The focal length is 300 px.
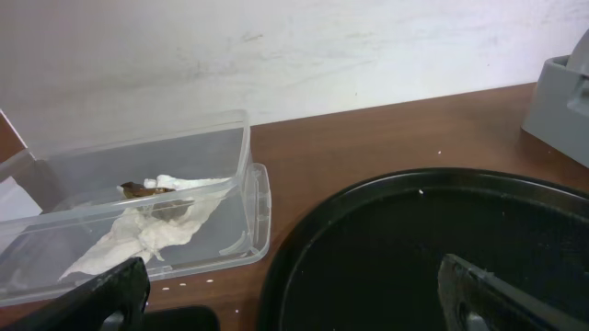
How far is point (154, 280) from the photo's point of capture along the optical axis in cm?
31.8

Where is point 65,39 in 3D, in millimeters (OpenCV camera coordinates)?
(-403, -222, 518)

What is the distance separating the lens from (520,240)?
0.952ft

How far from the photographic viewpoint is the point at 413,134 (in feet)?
1.649

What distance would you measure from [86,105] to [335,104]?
49.5cm

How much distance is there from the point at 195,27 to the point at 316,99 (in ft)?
0.845

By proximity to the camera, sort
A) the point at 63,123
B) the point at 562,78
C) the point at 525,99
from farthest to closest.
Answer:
the point at 63,123, the point at 525,99, the point at 562,78

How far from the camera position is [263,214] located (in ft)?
1.227

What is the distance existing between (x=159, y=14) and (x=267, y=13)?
184mm

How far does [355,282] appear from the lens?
27.8 centimetres

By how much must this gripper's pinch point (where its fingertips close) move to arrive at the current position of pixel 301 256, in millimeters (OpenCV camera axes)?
(7, 60, 216)

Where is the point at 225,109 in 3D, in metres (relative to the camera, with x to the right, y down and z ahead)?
(-0.143, -0.115, 0.605)

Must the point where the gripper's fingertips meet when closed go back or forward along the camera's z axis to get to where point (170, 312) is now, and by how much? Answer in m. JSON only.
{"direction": "forward", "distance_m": 0.147}

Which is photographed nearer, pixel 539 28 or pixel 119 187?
pixel 119 187

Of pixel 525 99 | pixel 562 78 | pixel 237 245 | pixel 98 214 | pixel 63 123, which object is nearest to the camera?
pixel 98 214

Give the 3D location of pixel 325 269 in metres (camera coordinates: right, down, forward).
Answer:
(0.029, 0.102, 0.295)

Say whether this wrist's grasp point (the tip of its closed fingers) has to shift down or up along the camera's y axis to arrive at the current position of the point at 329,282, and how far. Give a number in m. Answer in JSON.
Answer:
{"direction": "down", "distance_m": 0.076}

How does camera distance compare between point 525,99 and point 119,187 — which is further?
point 525,99

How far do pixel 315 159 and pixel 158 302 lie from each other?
291mm

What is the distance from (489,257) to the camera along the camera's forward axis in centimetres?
28.0

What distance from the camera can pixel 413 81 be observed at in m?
0.598

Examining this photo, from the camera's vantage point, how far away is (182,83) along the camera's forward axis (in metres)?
0.571

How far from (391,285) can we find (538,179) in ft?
0.714

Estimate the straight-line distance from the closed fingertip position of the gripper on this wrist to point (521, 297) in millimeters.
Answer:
59

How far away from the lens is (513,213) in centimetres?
32.0

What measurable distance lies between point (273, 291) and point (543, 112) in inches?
17.93
